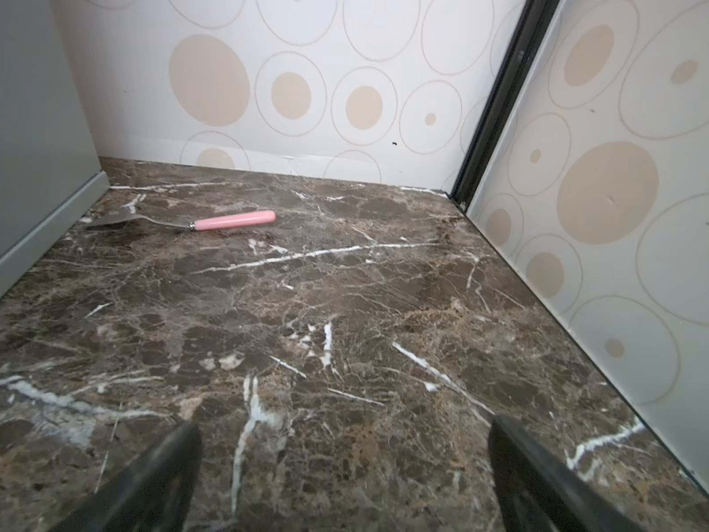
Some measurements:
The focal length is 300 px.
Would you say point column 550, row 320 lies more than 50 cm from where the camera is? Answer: nope
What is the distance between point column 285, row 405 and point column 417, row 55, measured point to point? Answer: about 46.2 cm
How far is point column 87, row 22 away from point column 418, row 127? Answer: about 45.8 cm
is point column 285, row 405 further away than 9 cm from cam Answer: yep
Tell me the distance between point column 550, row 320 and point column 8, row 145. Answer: about 48.4 cm
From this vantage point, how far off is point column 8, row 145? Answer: about 21.2 cm
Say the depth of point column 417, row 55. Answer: about 43.3 cm
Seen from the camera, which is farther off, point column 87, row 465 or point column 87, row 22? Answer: point column 87, row 22
